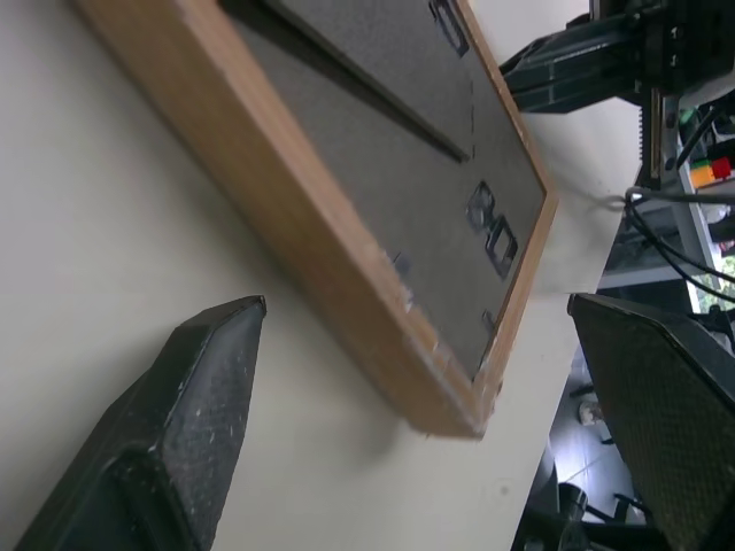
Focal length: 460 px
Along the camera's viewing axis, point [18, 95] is 7.9 centimetres out.
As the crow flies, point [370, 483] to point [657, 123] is 18.5 centimetres.
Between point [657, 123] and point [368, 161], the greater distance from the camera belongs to point [657, 123].
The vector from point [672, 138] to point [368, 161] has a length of 15.9 centimetres.
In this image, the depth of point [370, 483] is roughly 11.9 centimetres.
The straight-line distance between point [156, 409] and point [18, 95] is 6.3 centimetres.
